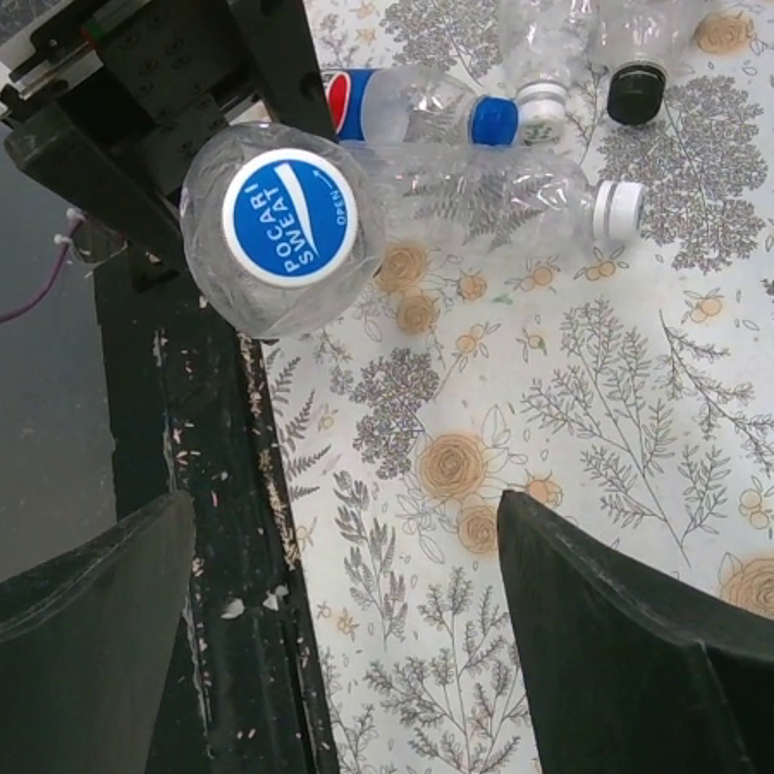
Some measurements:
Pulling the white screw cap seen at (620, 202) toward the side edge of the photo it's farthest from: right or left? left
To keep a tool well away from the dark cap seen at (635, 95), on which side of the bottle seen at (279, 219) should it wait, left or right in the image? left
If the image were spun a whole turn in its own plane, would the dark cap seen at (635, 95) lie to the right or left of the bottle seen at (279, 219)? right
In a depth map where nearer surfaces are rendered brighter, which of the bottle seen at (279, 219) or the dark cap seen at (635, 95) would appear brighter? the bottle
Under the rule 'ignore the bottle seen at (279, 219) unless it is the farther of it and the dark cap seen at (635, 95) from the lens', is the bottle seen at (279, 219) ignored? yes
